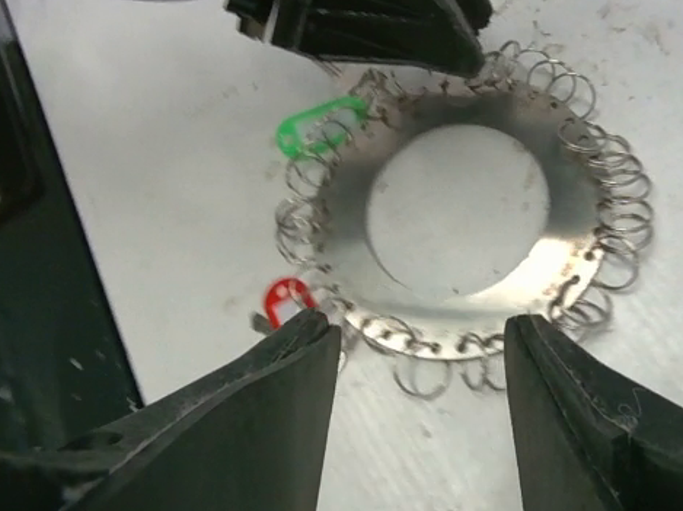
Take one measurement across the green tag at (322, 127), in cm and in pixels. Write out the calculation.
True span ≈ 4.9 cm
Endpoints: (279, 145), (365, 111)
Span in pixels = √((365 − 279)² + (145 − 111)²) = 92 px
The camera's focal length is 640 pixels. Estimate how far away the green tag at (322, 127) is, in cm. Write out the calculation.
Depth = focal length × true span / span in pixels = 640 × 4.9 / 92 = 34.1 cm
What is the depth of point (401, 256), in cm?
29.1
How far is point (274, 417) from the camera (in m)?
0.096
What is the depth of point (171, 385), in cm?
30.0
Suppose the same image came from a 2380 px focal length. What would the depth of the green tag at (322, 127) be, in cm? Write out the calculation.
Depth = focal length × true span / span in pixels = 2380 × 4.9 / 92 = 126.8 cm
